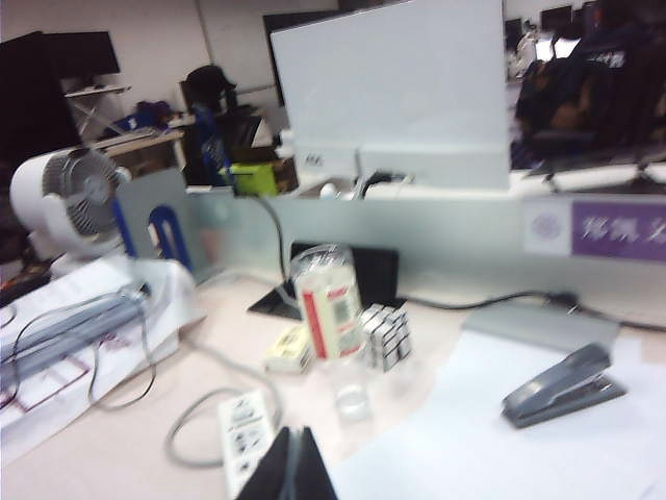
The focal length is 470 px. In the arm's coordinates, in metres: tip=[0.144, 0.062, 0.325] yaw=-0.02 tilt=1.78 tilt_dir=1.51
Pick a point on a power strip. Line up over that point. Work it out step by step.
Power strip: pixel (245, 439)
Where the gripper would land: below the picture
Error right in the picture ≈ -0.138 m
Error up in the picture ≈ 0.317 m
Picture right, in the arm's axes = (cos(yaw), sin(yaw)) = (cos(-0.02), sin(-0.02)) = (1.000, -0.020)
Picture up, in the arm's axes = (-sin(yaw), cos(yaw)) = (0.020, 1.000)
Move = error right · picture right + error up · picture up = -0.138 · (1.000, -0.020) + 0.317 · (0.020, 1.000) = (-0.132, 0.320) m
New position = tip + move = (0.144, 0.062) + (-0.132, 0.320) = (0.012, 0.382) m
Length of the move = √((-0.132)² + 0.320²) = 0.346 m
Already lined up (within 0.02 m)? 0.346 ≥ 0.02, so no
